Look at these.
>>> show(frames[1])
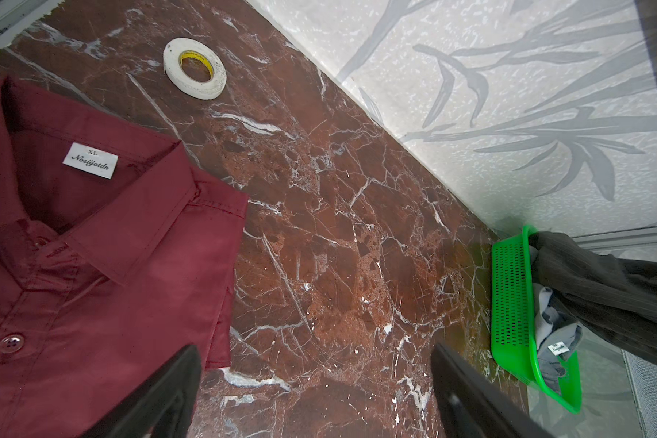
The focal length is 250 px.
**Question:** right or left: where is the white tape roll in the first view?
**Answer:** left

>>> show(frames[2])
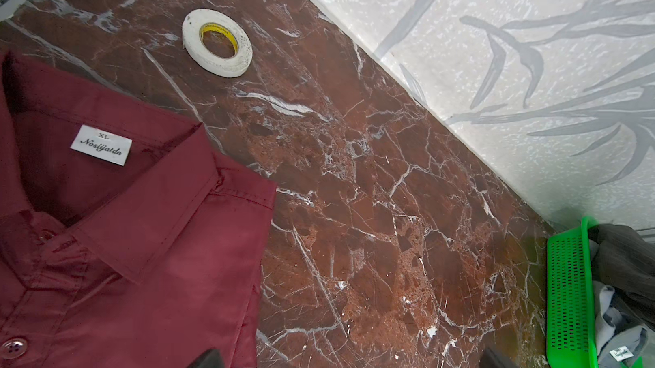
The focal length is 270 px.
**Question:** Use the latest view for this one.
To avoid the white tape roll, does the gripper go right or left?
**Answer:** right

